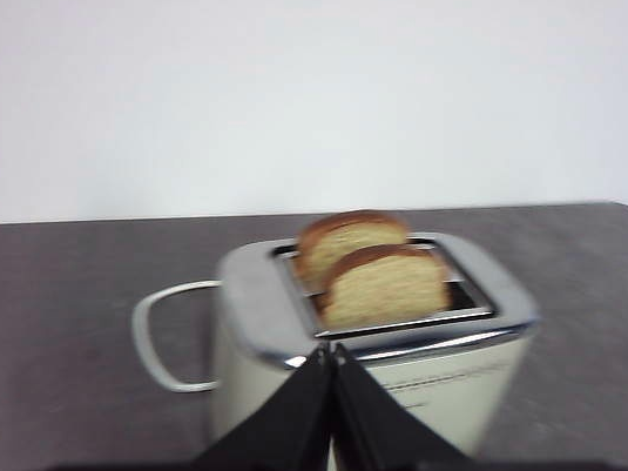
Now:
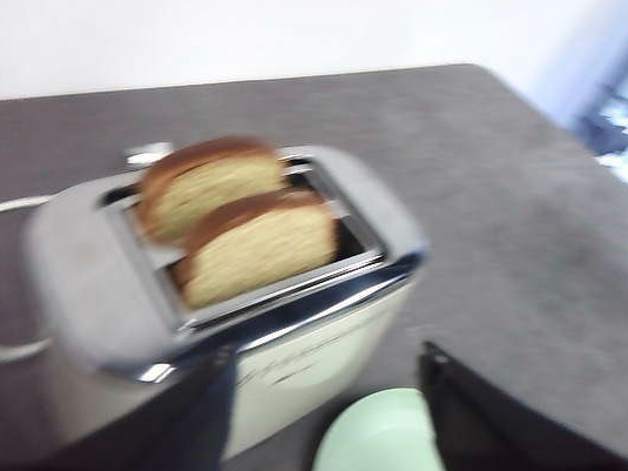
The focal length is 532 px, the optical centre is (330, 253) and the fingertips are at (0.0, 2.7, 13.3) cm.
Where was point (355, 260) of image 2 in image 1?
[465, 312]
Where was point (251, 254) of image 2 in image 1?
[376, 293]
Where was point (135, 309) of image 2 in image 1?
[286, 319]
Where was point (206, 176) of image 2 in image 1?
[346, 236]
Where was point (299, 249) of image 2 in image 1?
[417, 297]
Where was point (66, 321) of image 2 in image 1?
[238, 320]
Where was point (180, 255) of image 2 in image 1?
[322, 290]
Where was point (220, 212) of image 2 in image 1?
[353, 255]
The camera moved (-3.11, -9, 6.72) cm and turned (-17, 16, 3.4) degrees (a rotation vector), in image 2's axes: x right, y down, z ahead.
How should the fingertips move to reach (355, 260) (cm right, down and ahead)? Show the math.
In image 1: (465, 312)
Lens distortion: small
Corrected for the turn = (465, 312) rotated by (17, -16, -3.4) degrees = (312, 149)
Parallax in y = 149 - 260 = -111 px
Pixels from centre = 149 - 253 = -104 px
Depth = (focal length · move down - pixels from centre · move ahead) / parallax = (532 · (-9) - (-104) · 6.72) / (-111) = (-4788 - (-698.88)) / (-111) = -4089.12 / (-111) = 36.8 cm
Right of the camera = (x - centre x) · depth / focal length = (355 - 330) · 36.8 / 532 = 1.7 cm
Down from the camera = (y - centre y) · depth / focal length = (260 - 253) · 36.8 / 532 = 0.5 cm
From the fingertips = (right, down, depth) - fingertips = (1.7, 0.5, 36.8) - (0.0, 2.7, 13.3) = (1.7, -2.2, 23.5) cm
Is that point where the fingertips would close? no
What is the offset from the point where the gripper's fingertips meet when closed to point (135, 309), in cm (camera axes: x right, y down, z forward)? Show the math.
In image 1: (286, 319)
Lens distortion: small
Corrected for the turn = (286, 319) rotated by (17, -16, -3.4) degrees = (126, 165)
Parallax in y = 165 - 309 = -144 px
Pixels from centre = 165 - 253 = -88 px
Depth = (focal length · move down - pixels from centre · move ahead) / parallax = (532 · (-9) - (-88) · 6.72) / (-144) = (-4788 - (-591.36)) / (-144) = -4196.64 / (-144) = 29.1 cm
Right of the camera = (x - centre x) · depth / focal length = (135 - 330) · 29.1 / 532 = -10.7 cm
Down from the camera = (y - centre y) · depth / focal length = (309 - 253) · 29.1 / 532 = 3.1 cm
From the fingertips = (right, down, depth) - fingertips = (-10.7, 3.1, 29.1) - (0.0, 2.7, 13.3) = (-10.7, 0.4, 15.8) cm
Is that point where the fingertips would close? no
